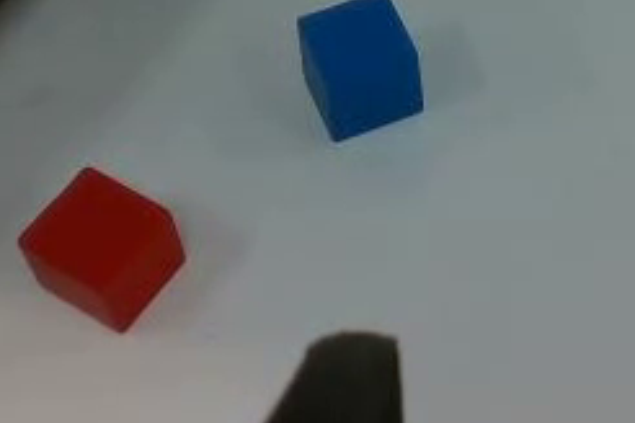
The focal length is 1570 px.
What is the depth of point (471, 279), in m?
0.442
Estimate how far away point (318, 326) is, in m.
0.434
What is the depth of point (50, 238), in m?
0.424
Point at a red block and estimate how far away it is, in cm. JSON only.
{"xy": [104, 248], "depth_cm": 42.1}
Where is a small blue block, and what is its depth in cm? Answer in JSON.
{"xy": [362, 76], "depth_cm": 45.6}
